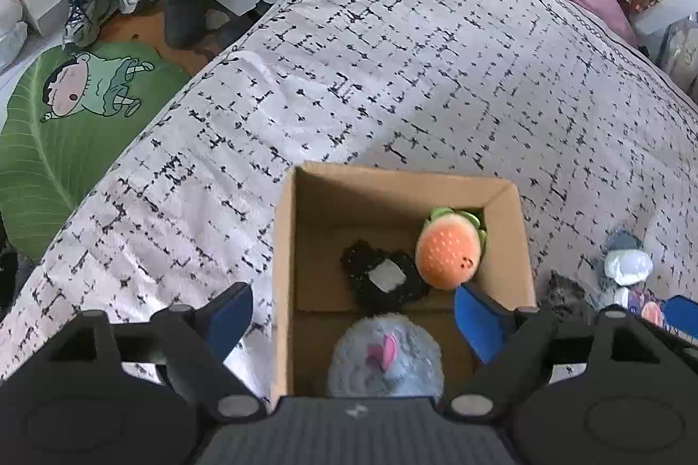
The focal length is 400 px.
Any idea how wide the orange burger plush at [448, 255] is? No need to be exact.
5 centimeters
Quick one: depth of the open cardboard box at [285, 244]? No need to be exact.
23 centimeters
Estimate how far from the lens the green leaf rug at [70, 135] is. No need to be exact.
79 centimeters
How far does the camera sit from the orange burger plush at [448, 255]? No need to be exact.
29 centimeters
